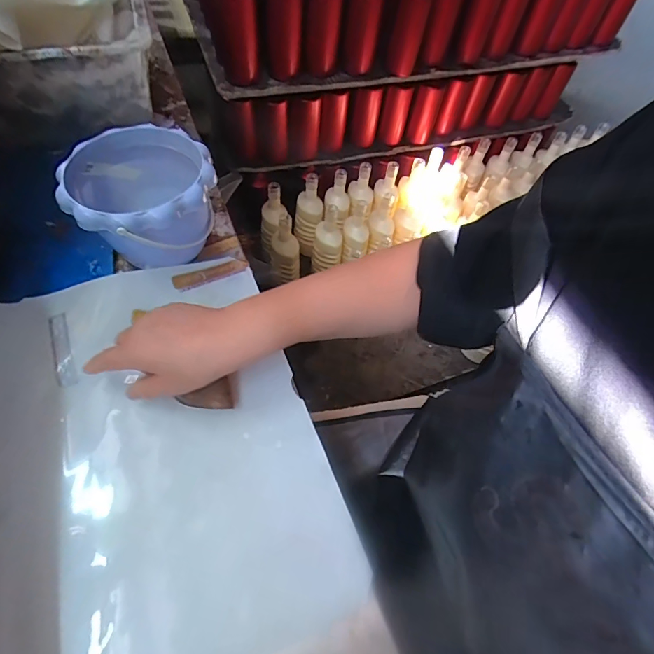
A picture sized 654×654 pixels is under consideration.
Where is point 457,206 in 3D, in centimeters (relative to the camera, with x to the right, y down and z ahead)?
(37.2, -34.2, 112.5)

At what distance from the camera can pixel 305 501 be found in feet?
1.213

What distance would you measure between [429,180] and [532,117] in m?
0.561

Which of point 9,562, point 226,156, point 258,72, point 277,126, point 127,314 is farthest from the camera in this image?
point 226,156

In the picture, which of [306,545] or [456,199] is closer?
[306,545]

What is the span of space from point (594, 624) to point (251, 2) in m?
1.006

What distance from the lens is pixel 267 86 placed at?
93.0 cm

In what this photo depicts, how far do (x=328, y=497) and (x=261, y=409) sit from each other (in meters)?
0.110

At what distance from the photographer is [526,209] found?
26.7cm

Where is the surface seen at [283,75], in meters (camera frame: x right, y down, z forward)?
(-0.101, -0.588, 0.922)

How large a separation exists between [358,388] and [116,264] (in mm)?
674

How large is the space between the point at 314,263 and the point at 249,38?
1.757 ft

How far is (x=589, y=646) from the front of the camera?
184 mm

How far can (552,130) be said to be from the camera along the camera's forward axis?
1425 millimetres

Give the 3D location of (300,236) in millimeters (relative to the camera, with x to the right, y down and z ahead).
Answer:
(-79, -272, 1185)

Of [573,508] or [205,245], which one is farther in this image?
[205,245]

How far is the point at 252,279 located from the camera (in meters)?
0.493

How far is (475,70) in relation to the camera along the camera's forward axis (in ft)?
3.754

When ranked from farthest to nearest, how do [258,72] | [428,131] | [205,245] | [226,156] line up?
[428,131]
[226,156]
[258,72]
[205,245]

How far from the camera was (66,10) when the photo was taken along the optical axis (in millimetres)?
545

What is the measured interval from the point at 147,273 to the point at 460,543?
0.419 meters

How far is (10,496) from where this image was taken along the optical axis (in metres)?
0.340

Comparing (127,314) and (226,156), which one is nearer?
(127,314)
